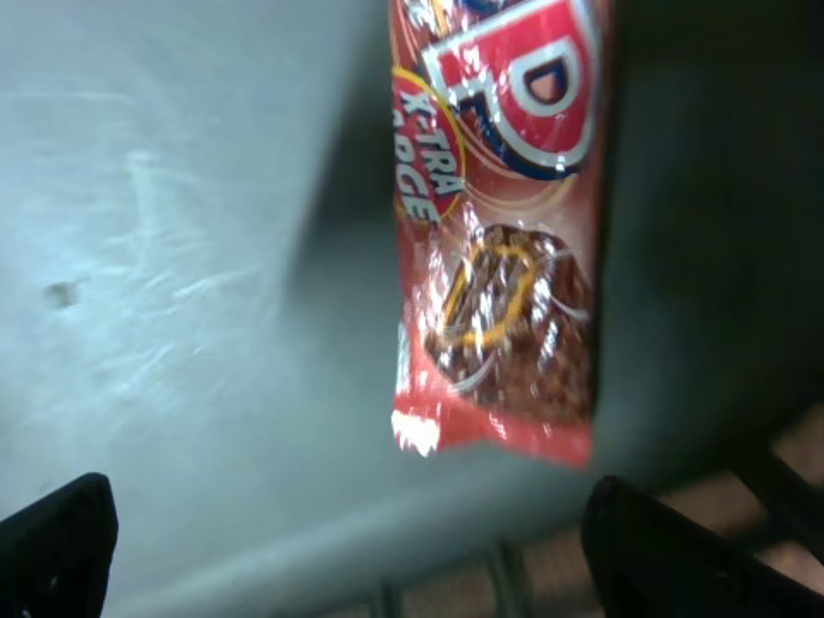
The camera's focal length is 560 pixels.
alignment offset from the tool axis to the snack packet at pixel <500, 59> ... Right 29 mm, up 69 mm.
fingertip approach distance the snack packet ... 41 mm.
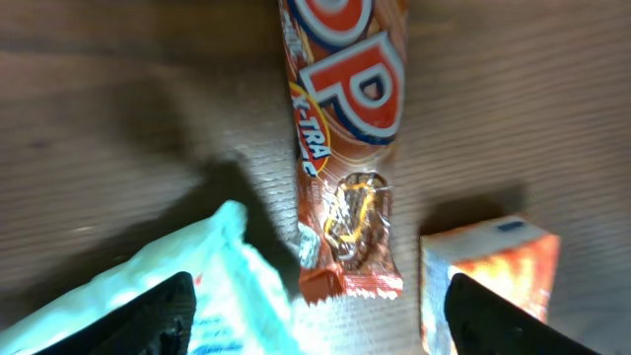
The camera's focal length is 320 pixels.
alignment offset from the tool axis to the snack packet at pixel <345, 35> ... Right 9 mm, up 68 mm.
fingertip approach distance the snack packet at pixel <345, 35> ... 35 mm.
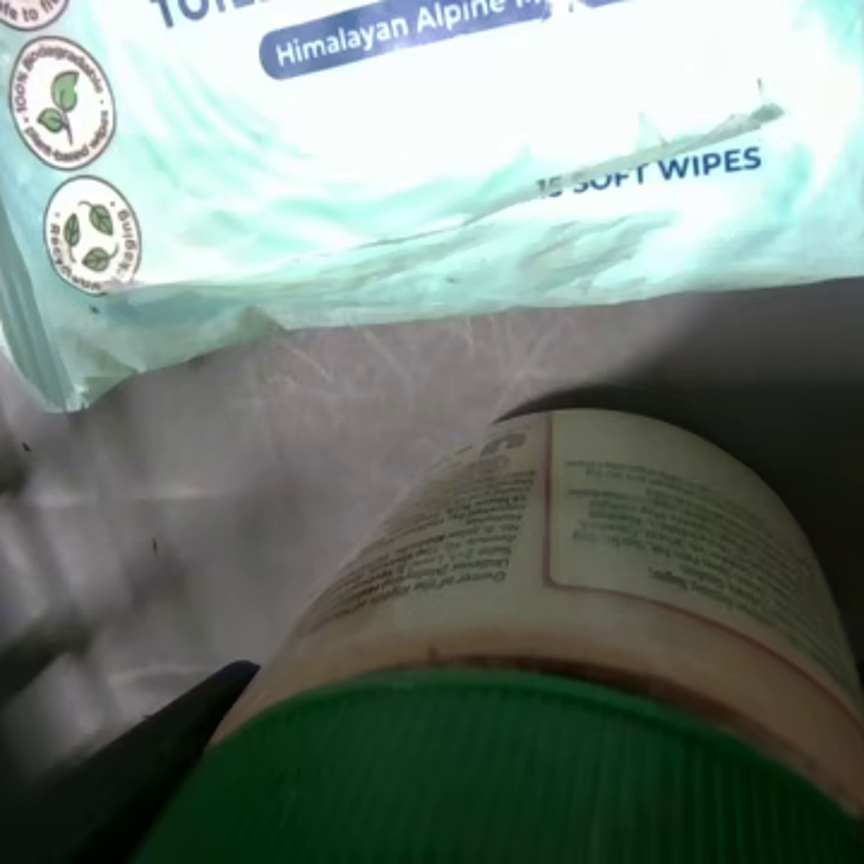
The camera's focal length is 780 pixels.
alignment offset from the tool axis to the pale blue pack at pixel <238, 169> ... Left 32 mm, up 61 mm.
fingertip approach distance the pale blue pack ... 19 mm.
